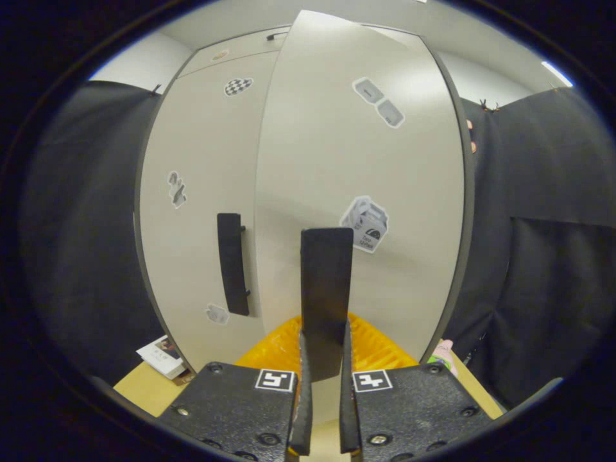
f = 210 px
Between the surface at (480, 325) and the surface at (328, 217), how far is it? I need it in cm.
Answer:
110.5 cm
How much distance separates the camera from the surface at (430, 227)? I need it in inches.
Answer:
7.0 in
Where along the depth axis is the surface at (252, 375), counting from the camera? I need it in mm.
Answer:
66 mm
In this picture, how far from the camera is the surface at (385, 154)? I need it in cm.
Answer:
16.7 cm
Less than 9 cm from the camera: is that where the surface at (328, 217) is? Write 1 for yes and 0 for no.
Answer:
0
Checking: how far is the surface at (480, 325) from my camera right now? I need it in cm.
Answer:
64.4 cm
